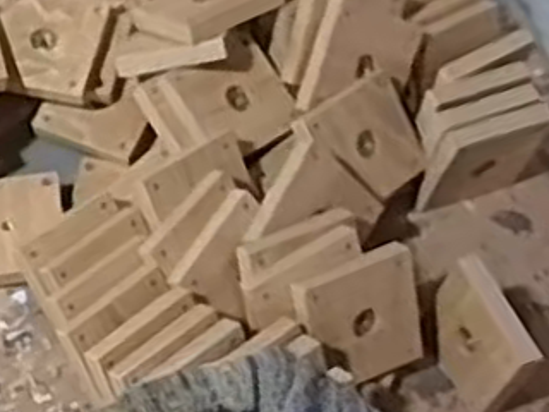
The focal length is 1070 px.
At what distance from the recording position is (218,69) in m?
0.81

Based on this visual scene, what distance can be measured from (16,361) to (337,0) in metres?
0.35

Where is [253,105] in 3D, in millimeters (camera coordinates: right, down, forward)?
(-18, -73, 816)

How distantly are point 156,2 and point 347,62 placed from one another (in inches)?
5.86

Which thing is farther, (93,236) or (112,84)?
(112,84)

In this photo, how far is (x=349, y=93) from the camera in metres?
0.81

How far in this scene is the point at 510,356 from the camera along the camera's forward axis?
72.1 centimetres

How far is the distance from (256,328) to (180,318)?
2.14 inches

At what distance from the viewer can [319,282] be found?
70.7cm

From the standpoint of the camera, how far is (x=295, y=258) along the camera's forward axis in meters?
0.72

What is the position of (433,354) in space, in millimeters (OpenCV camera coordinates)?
(108, 105, 781)

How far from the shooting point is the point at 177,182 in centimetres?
73.7

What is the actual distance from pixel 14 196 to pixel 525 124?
0.37 m

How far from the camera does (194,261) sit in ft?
2.34

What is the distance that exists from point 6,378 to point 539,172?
1.541ft

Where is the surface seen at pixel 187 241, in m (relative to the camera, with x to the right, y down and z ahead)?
(-0.058, 0.023, 0.722)

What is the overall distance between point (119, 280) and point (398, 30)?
30.6 cm

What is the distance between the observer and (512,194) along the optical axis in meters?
0.90

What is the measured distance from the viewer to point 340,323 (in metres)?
0.72
